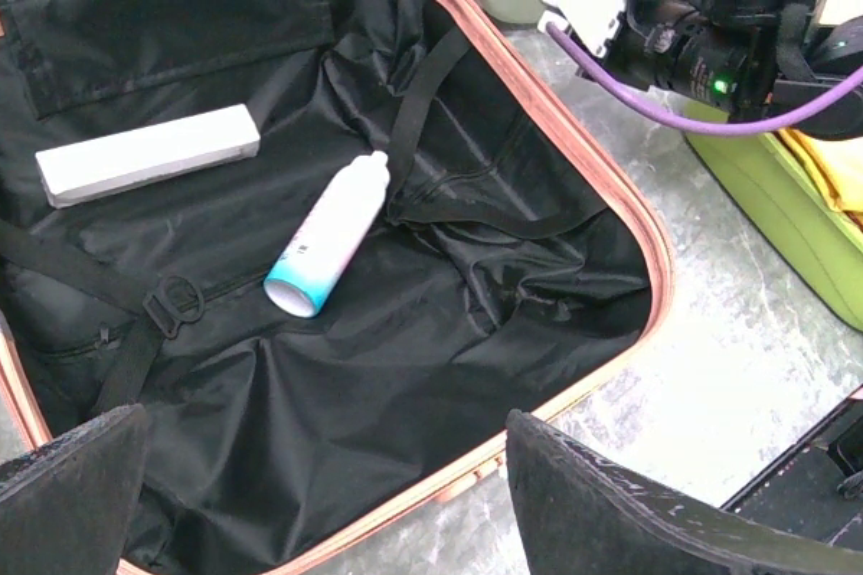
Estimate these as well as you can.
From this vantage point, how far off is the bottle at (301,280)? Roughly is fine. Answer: 43 cm
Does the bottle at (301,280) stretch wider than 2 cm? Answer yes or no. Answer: yes
